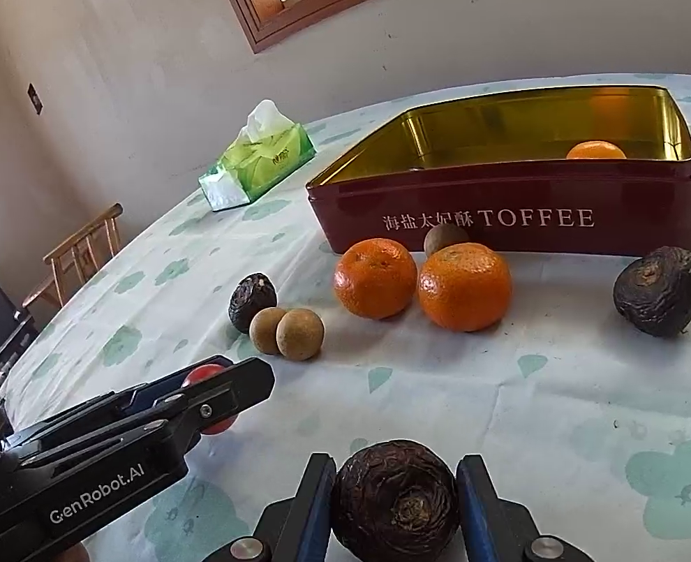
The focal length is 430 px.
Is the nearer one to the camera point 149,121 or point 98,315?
point 98,315

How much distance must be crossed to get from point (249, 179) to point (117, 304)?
213 mm

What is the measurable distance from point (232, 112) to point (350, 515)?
49.35 inches

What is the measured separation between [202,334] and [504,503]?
24.6cm

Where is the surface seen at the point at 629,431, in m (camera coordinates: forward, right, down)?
(0.111, 0.092, 0.046)

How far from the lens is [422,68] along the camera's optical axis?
30.88 inches

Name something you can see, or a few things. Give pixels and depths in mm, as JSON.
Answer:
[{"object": "wooden chair", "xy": [81, 253], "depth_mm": 1289}, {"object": "dark wrinkled fruit", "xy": [395, 515], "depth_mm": 94}]

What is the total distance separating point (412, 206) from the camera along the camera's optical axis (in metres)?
0.240

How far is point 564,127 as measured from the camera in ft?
1.038

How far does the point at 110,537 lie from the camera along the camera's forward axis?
0.166 m

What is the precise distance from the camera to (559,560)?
59 millimetres

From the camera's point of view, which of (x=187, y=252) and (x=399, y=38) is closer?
(x=187, y=252)

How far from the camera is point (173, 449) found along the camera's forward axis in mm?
116

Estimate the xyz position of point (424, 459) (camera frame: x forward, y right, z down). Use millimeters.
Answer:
(104, 20, 46)

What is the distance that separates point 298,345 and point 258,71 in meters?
1.024

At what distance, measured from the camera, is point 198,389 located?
157 millimetres

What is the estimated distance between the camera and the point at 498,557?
64 millimetres

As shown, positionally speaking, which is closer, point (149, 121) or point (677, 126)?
point (677, 126)
